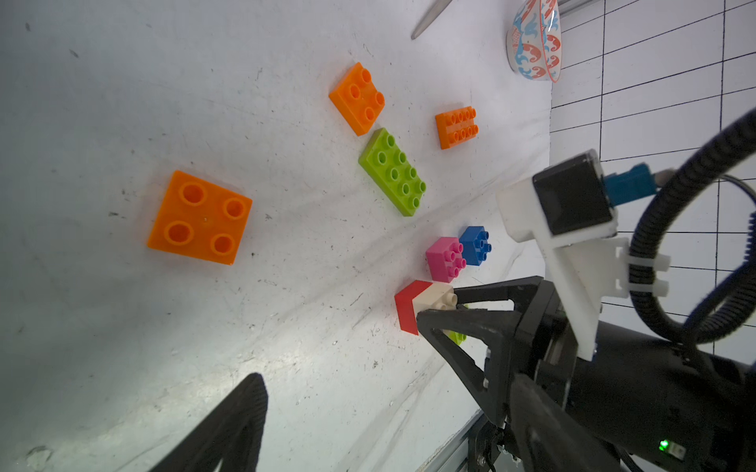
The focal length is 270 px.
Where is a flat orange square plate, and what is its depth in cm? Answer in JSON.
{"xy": [200, 218], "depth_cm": 11.3}
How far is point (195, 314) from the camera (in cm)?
12.2
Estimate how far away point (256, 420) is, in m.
0.089
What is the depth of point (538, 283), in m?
0.197
